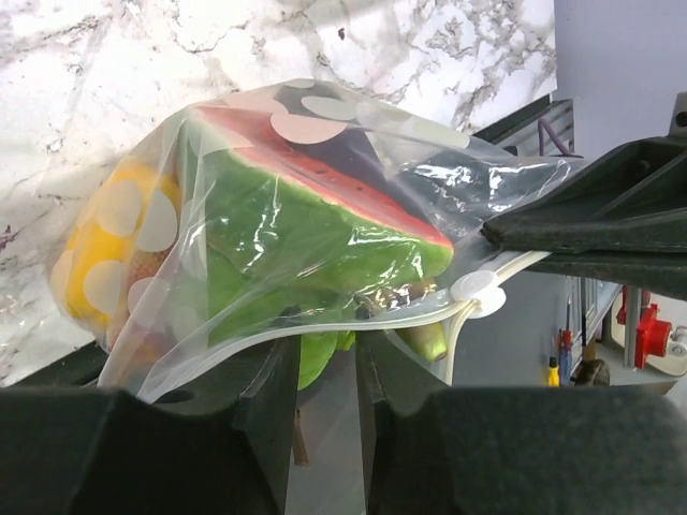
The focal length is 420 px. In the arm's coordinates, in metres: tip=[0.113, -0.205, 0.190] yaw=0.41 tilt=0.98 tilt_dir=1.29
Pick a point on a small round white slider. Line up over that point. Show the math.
Small round white slider: pixel (478, 287)
Spot straight below the gripper: (327, 316)
Error right in the image ≈ 0.026 m
Error up in the image ≈ 0.014 m
Image right, in the arm's axes = (cos(yaw), sin(yaw)) = (cos(0.41), sin(0.41)) = (0.917, 0.399)
Image up, in the arm's axes = (-sin(yaw), cos(yaw)) = (-0.399, 0.917)
Move = error right × image right + error up × image up = 0.026 × (0.917, 0.399) + 0.014 × (-0.399, 0.917) = (0.018, 0.023) m
Goal = tip + move = (0.113, -0.205) + (0.018, 0.023) = (0.131, -0.182) m
Length of the move = √(0.018² + 0.023²) = 0.029 m
Lined up to begin with (within 0.02 m)? 0.029 ≥ 0.02, so no
